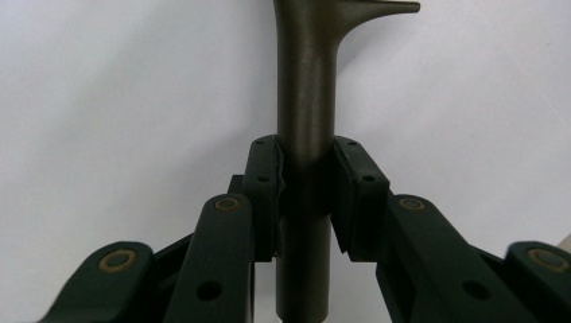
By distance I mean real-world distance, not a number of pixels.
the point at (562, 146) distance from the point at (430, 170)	0.063 metres
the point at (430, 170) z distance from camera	0.127 metres
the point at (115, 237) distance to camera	0.119 metres
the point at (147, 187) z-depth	0.117 metres
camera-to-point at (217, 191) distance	0.120 metres
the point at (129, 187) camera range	0.116 metres
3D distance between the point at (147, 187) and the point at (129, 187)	0.007 metres
